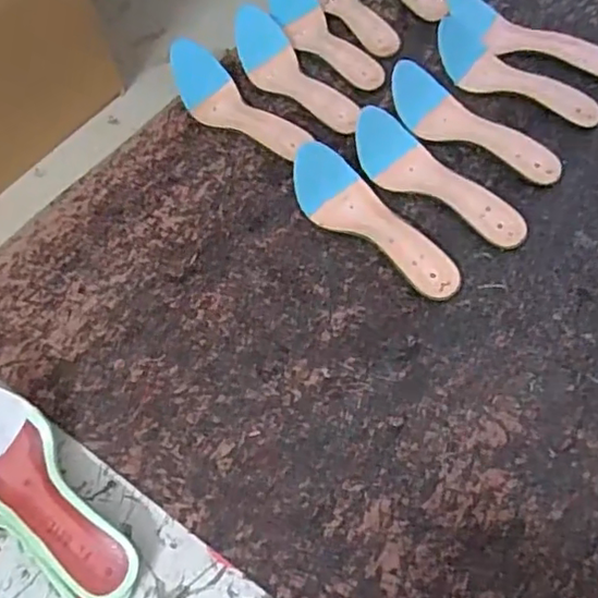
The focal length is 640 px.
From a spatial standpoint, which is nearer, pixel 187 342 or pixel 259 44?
pixel 187 342

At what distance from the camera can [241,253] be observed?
0.69m

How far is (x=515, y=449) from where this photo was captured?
0.56 m

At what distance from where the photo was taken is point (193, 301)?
662 millimetres

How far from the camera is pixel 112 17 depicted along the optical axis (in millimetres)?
918

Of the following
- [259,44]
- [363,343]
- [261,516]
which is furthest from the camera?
[259,44]

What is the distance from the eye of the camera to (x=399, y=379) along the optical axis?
1.968 ft

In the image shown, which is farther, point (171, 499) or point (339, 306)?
point (339, 306)

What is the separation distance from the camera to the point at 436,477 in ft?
1.80

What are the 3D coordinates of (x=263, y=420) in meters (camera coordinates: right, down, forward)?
(-0.033, 0.112, 0.586)

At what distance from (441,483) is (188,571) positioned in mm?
223

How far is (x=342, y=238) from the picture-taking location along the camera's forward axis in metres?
0.69

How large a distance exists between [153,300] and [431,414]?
306 mm

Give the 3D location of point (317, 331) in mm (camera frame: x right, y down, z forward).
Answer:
(18, 32, 634)

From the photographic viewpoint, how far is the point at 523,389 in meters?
0.58

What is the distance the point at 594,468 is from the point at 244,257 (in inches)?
15.37

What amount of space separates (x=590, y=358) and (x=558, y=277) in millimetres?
93

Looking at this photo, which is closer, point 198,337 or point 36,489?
point 36,489

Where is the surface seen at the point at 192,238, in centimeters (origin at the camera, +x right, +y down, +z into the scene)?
(-11.9, -6.8, 70.5)

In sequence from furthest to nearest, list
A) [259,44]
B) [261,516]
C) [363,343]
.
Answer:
1. [259,44]
2. [363,343]
3. [261,516]

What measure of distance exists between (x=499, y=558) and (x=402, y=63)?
529 mm

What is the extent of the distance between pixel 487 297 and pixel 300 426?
0.23 metres

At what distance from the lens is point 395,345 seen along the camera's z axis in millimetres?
619
